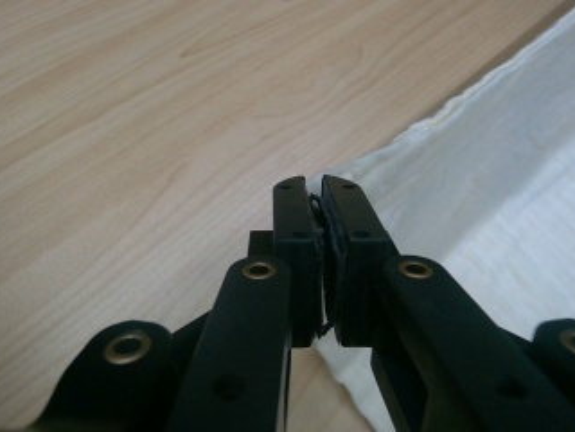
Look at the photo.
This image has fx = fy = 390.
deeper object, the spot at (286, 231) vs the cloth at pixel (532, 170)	The cloth at pixel (532, 170).
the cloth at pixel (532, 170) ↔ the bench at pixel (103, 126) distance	22 centimeters.
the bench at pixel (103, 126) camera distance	20 centimeters.
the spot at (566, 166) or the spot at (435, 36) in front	The spot at (566, 166).
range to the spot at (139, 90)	21 centimeters.
